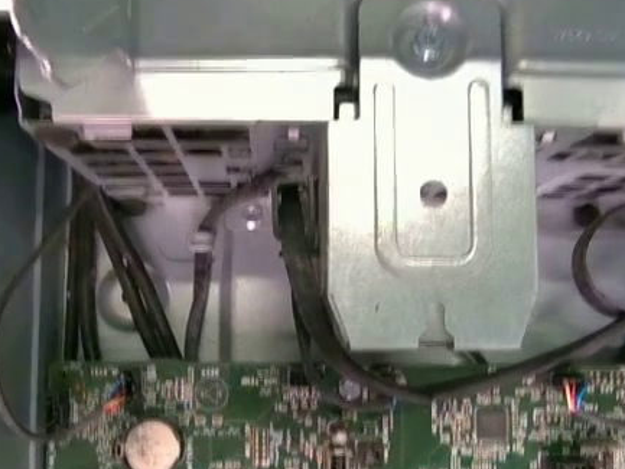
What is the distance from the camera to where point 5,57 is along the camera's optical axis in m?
0.136

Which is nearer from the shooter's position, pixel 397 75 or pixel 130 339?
pixel 397 75

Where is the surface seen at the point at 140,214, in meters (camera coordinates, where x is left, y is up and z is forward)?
(0.069, 0.008, 0.228)

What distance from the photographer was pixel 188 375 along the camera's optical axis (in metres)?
0.203

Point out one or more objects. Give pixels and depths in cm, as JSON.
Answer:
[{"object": "silver drive cage", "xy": [430, 179], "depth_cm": 13.5}]

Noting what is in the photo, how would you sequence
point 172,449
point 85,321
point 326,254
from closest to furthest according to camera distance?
point 326,254
point 172,449
point 85,321

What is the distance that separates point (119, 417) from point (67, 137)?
10.7 cm

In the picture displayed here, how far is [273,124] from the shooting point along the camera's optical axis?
14.0 centimetres

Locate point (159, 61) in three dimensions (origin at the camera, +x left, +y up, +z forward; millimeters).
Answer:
(36, 40, 135)

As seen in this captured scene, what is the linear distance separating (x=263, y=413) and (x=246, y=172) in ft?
0.284

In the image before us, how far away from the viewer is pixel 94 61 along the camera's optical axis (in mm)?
107

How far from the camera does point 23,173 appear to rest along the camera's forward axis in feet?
0.618

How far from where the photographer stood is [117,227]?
0.213 meters

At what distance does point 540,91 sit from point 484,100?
0.014 meters

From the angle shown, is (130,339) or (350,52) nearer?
(350,52)

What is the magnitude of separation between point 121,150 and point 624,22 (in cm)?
13.0

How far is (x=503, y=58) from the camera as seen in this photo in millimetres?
143

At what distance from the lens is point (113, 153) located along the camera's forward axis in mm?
161
